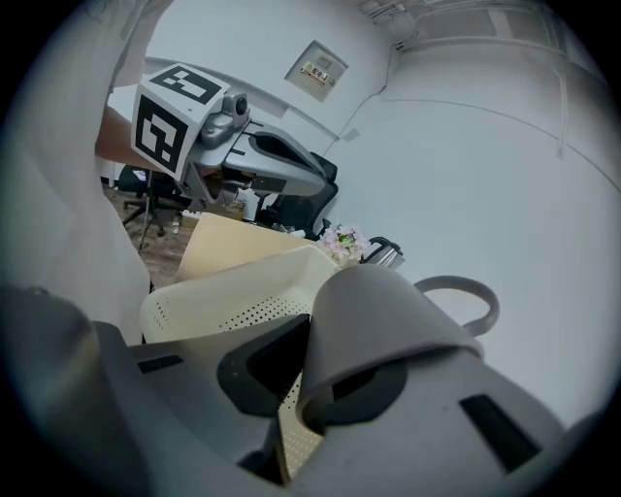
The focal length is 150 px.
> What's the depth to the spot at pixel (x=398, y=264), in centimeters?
That's 64.7 centimeters.
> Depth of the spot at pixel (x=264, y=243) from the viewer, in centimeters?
Maybe 48.8 centimeters.
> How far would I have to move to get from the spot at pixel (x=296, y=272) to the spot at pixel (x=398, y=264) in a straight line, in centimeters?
Roughly 52.9 centimeters.
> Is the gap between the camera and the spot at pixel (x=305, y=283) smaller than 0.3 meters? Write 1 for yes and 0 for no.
0
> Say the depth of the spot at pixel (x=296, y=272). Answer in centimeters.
Around 38.1 centimeters.
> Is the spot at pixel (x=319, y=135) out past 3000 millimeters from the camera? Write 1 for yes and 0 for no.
0
